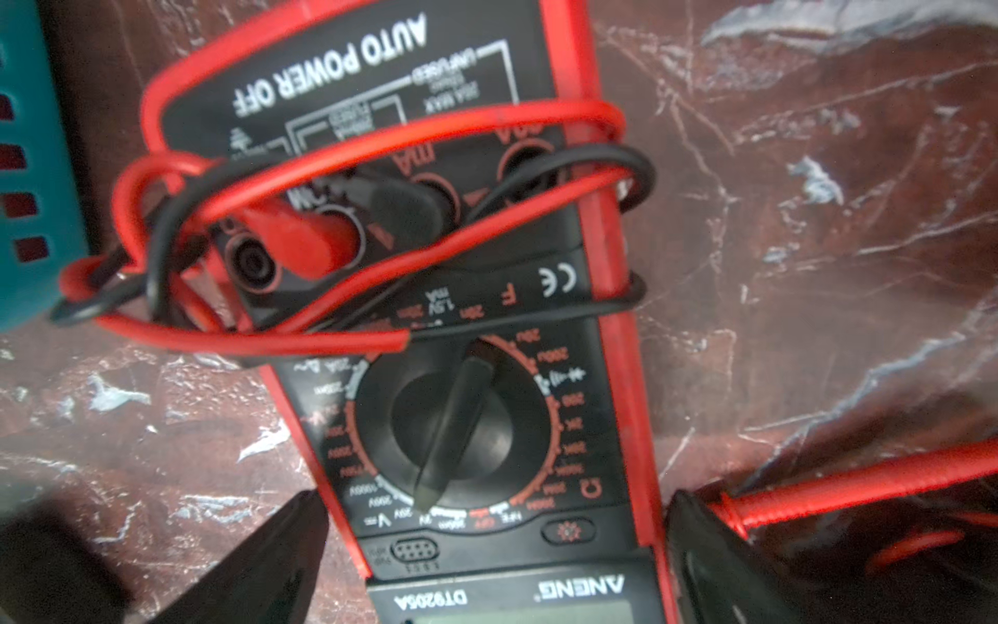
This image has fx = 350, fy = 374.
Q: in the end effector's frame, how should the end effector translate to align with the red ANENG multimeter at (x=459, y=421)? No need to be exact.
Pointing the fingers straight at the red ANENG multimeter at (x=459, y=421) calls for a shift of 0.01 m to the left and 0.03 m up.
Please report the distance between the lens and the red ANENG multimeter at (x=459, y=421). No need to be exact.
The camera sees the red ANENG multimeter at (x=459, y=421) at a depth of 0.08 m.
